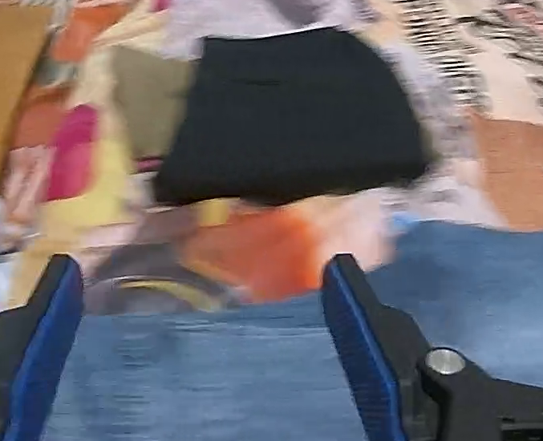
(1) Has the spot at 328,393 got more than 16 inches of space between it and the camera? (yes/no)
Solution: no
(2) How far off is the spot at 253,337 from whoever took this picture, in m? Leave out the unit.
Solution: 0.290
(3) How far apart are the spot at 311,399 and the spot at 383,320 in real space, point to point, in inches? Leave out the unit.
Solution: 7.6
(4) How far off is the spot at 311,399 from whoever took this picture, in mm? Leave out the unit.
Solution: 265
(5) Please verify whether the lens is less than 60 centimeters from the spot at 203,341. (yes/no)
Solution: yes
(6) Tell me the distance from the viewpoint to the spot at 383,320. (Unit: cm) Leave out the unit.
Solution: 9.0
